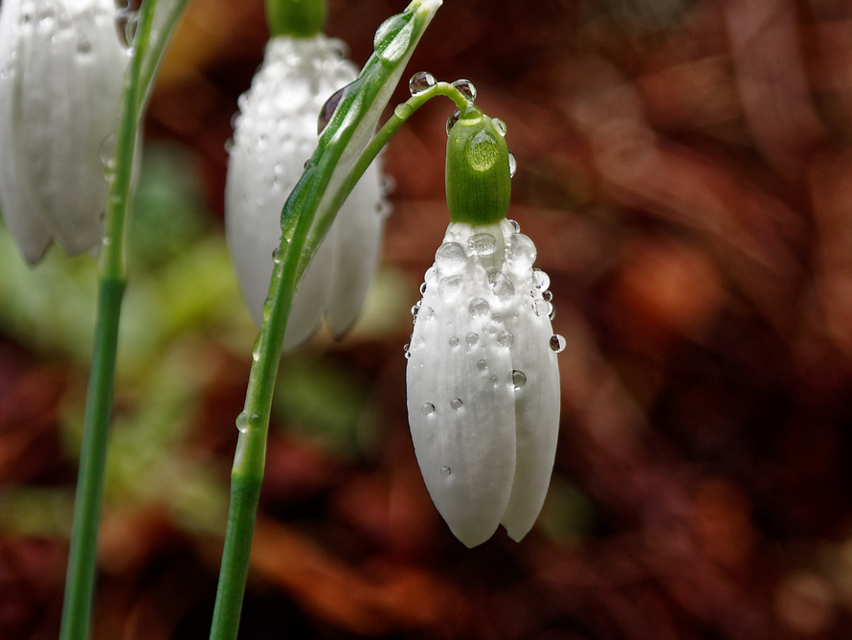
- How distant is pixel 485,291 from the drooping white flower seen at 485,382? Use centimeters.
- 0.6 cm
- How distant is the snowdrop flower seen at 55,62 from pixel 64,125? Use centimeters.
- 0.4 cm
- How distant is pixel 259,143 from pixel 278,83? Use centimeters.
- 0.4 cm
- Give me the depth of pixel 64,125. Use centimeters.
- 12.4 cm
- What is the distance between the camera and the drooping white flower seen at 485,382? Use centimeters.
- 11.4 cm
